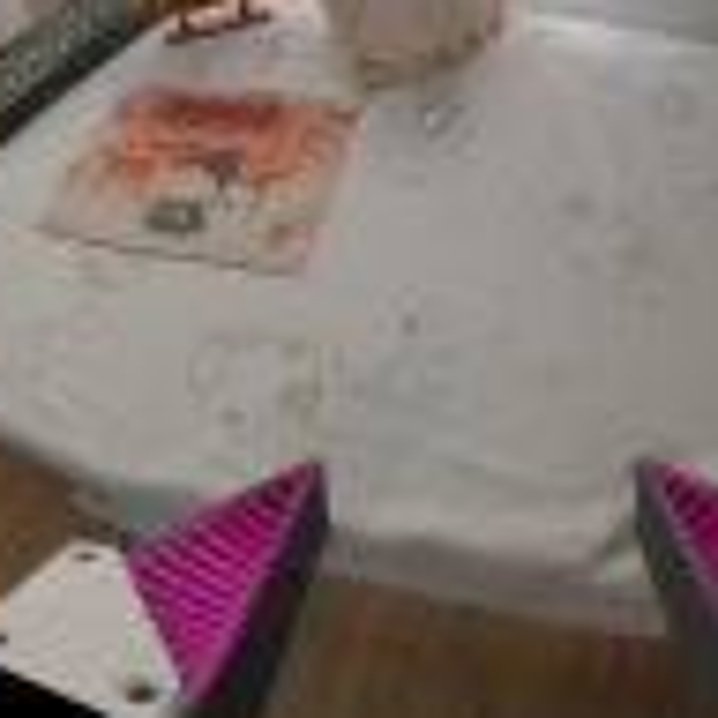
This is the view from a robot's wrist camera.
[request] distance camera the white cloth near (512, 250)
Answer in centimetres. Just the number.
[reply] 47.0
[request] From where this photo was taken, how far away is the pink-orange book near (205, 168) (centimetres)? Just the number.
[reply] 54.1
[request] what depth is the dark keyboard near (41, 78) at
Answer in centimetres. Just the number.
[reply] 59.1
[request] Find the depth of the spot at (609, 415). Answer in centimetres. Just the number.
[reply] 39.5
